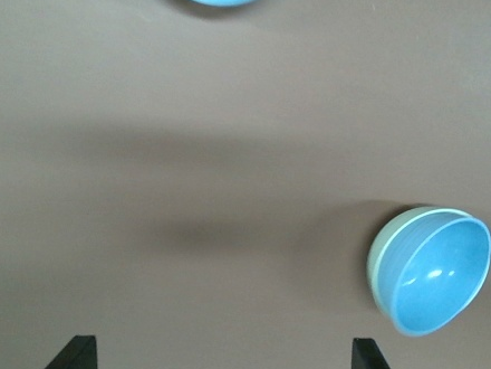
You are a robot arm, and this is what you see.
Is the blue bowl at (437, 275) less than 20 cm from where the fingers end? (Y/N) Answer: N.
